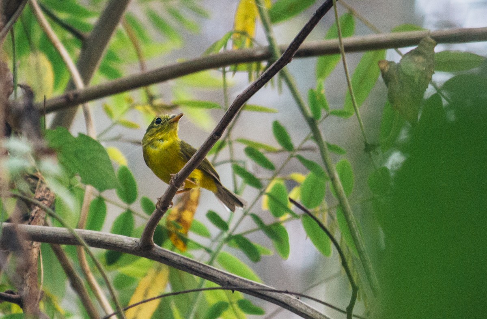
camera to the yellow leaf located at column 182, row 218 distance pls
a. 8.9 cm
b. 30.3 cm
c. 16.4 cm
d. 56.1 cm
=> d
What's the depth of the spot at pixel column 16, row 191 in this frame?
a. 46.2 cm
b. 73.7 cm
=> a
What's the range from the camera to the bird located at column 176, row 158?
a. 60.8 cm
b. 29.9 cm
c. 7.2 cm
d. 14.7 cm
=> a
